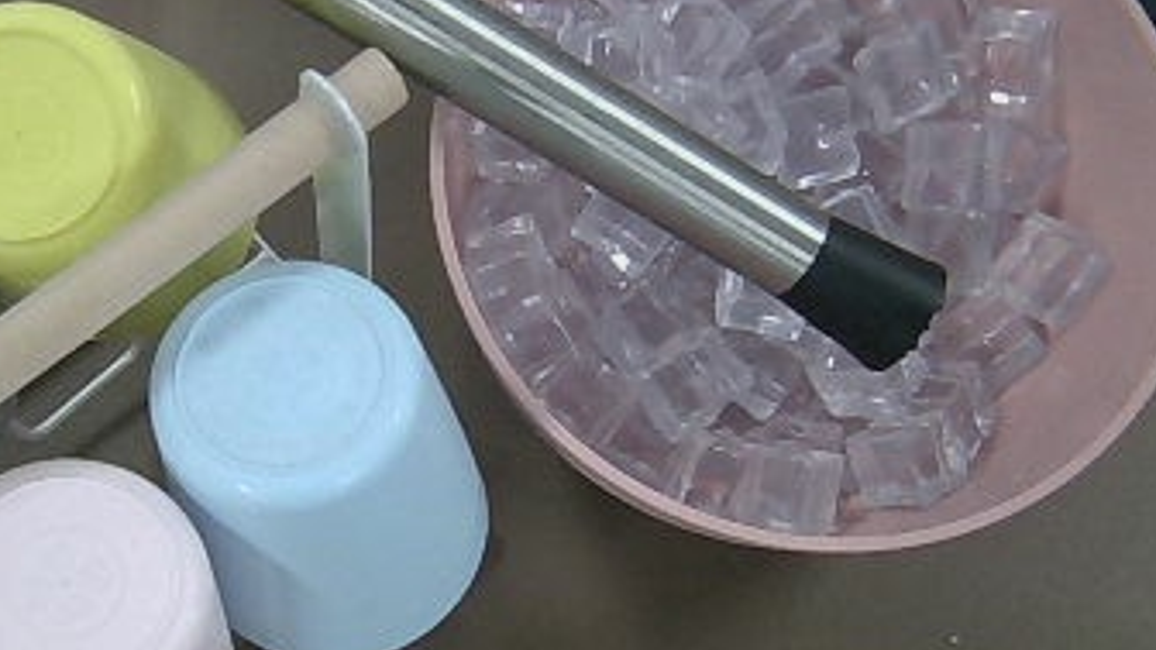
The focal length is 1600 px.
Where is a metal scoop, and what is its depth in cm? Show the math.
Location: (854, 283)
Endpoints: (538, 151), (589, 69)
Size in the image = √((589 - 538)² + (151 - 69)²) = 97 px
Actual size ≈ 2.3 cm
Depth = focal length · actual size / size in the image = 1600 · 2.3 / 97 = 37.9 cm
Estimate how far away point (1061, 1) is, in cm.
43.3
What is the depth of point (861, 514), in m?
0.435
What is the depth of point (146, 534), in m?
0.318
